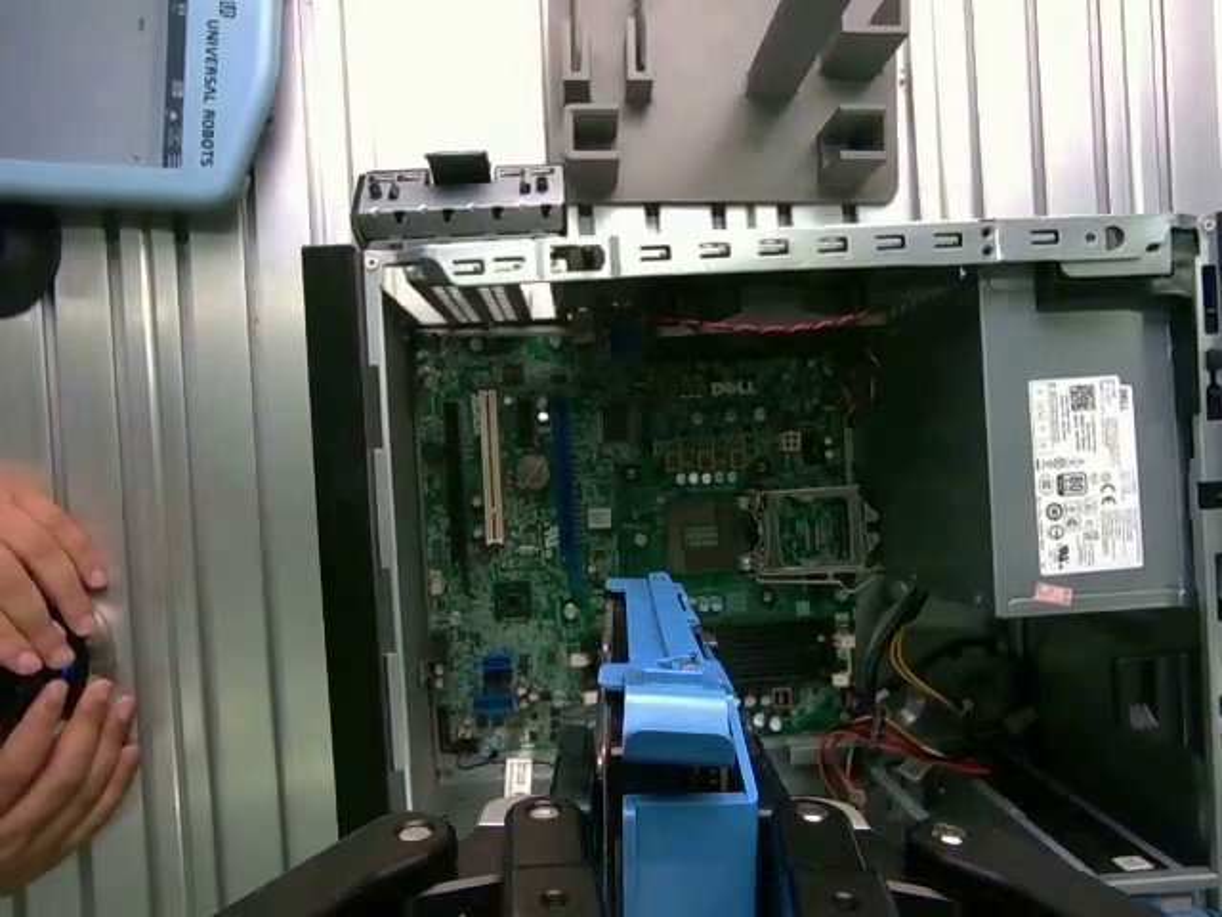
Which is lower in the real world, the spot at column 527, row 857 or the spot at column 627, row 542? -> the spot at column 627, row 542
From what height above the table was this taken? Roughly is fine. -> 45 centimeters
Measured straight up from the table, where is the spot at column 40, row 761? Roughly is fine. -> 5 centimeters
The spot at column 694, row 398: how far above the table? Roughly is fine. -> 2 centimeters
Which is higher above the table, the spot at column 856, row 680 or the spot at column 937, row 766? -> the spot at column 937, row 766
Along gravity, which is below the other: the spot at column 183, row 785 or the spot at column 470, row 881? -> the spot at column 183, row 785
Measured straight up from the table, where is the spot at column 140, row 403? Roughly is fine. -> 0 centimeters
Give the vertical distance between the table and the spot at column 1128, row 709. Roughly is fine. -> 16 centimeters
